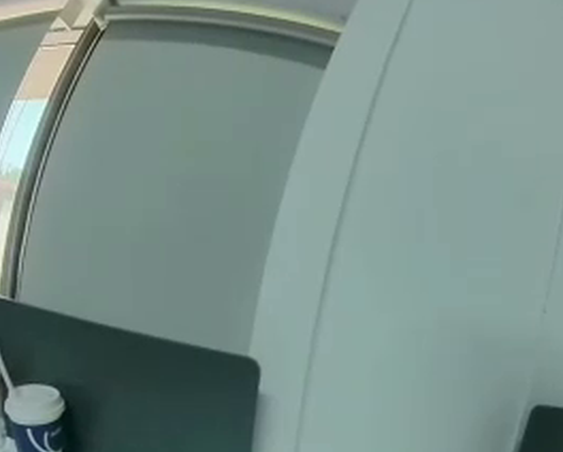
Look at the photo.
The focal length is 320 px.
From the lens, the spot at pixel (158, 372) is about four hundred fifty millimetres away.
distance from the spot at pixel (297, 186) to the spot at pixel (544, 203) is roughly four hundred ninety-nine millimetres
From where the picture was taken, the spot at pixel (555, 316) is about four hundred seventy-nine millimetres away.
The depth of the spot at pixel (297, 186) is five hundred fifty-three millimetres.
In the comparison between the spot at pixel (544, 203) and the spot at pixel (254, 401), the closer to the camera is the spot at pixel (254, 401).
As the crow flies, the spot at pixel (555, 316) to the spot at pixel (158, 372) is seven hundred thirty-four millimetres.
